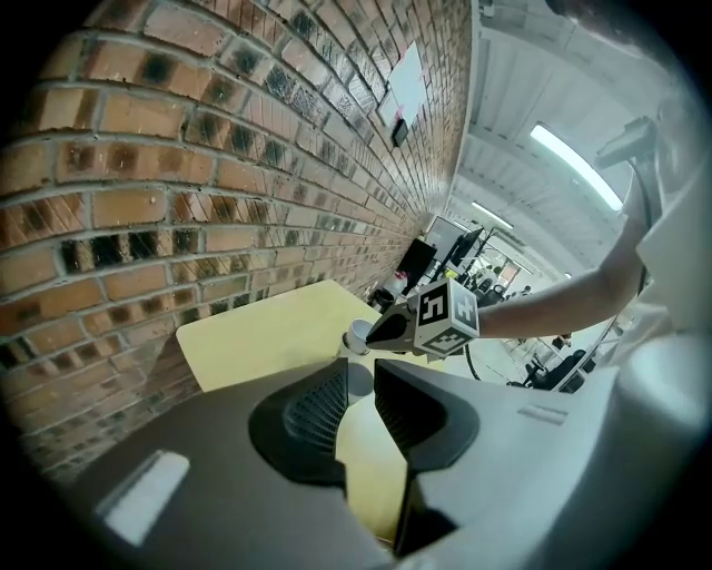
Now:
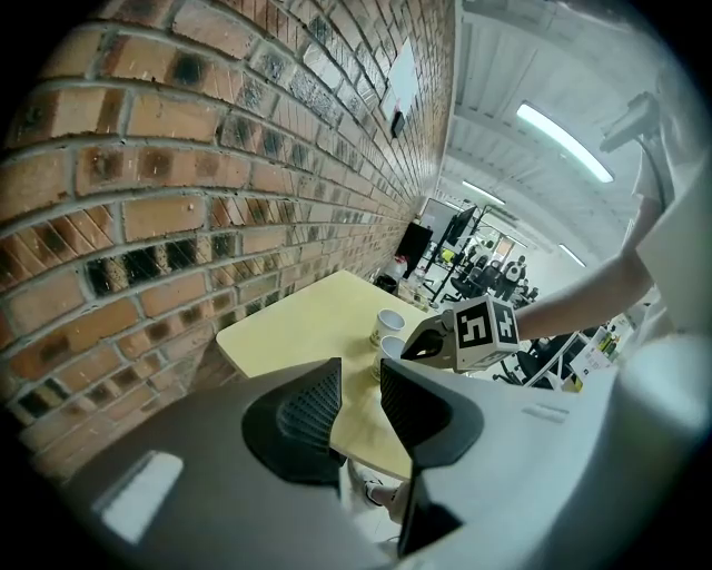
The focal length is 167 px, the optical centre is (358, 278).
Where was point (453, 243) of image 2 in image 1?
[456, 263]
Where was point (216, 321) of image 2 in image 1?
[177, 315]
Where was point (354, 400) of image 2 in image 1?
hidden
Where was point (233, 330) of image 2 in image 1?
[193, 327]
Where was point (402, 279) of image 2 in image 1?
[400, 296]
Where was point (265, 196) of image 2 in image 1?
[232, 194]
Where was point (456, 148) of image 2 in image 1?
[468, 168]
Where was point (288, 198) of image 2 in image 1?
[260, 198]
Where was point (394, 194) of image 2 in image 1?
[395, 206]
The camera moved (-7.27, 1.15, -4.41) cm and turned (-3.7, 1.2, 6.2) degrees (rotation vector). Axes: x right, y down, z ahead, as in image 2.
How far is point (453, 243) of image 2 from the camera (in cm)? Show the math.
In image 1: (456, 263)
Lens distortion: too large to triangulate
Depth ≈ 238.9 cm
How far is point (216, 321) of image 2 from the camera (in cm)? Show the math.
In image 1: (177, 315)
Lens distortion: too large to triangulate
Depth ≈ 28.6 cm
